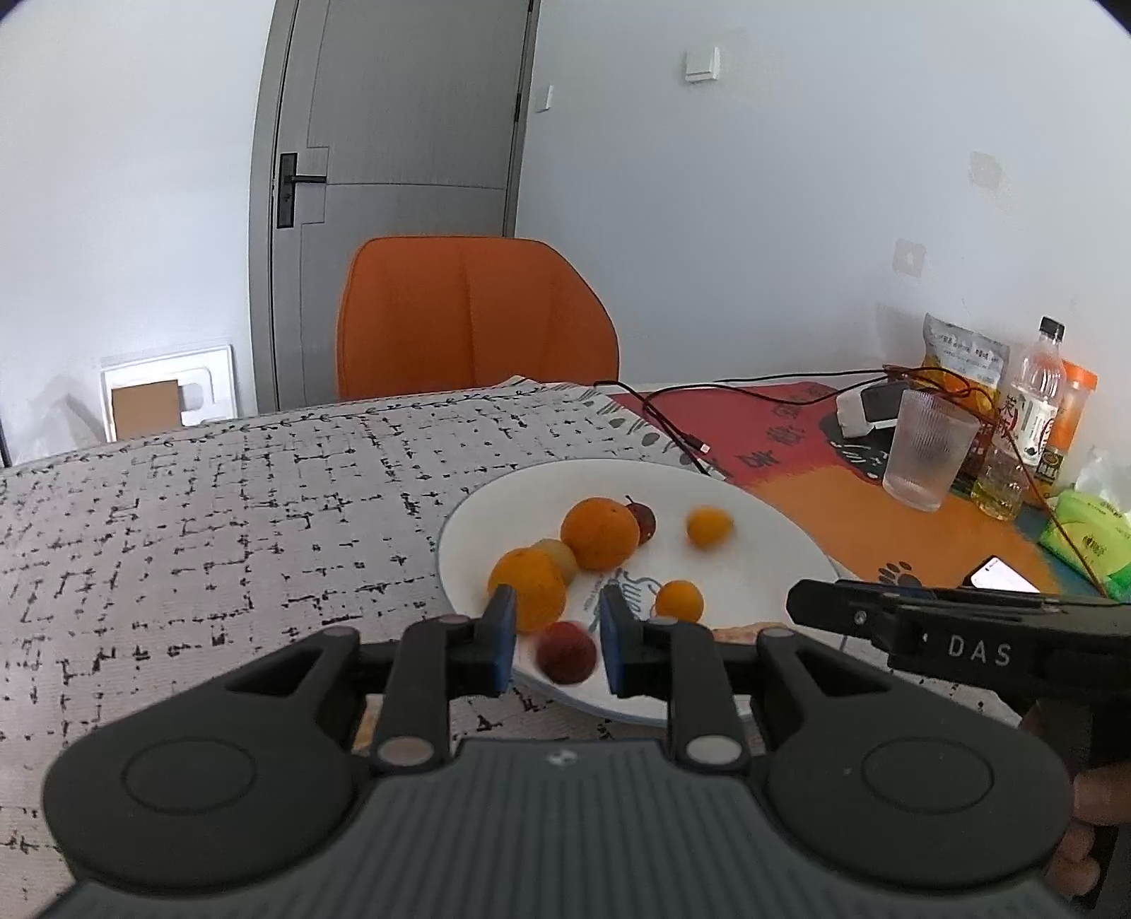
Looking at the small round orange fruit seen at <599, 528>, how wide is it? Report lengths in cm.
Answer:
3.8 cm.
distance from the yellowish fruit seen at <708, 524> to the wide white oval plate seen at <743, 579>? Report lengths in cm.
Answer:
4.0 cm.
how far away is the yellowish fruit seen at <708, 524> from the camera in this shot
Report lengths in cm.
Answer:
30.4 cm.
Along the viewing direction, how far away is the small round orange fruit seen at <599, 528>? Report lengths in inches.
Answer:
10.8 in.
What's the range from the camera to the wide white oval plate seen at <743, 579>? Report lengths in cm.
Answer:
28.4 cm.
